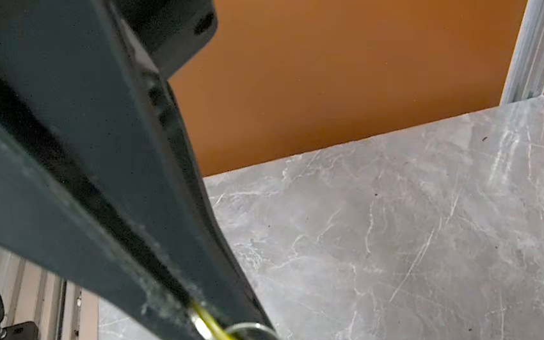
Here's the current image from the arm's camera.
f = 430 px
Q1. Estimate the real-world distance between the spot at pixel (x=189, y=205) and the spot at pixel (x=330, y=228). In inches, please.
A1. 17.7 inches.

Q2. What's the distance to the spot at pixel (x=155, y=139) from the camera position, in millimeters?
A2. 76 millimeters.

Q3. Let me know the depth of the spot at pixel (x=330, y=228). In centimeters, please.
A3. 51.8 centimeters.

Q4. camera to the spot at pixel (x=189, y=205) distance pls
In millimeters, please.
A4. 81 millimeters.

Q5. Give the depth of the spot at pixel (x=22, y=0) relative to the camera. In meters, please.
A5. 0.068 meters.

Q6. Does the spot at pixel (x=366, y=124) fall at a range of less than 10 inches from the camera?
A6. No.

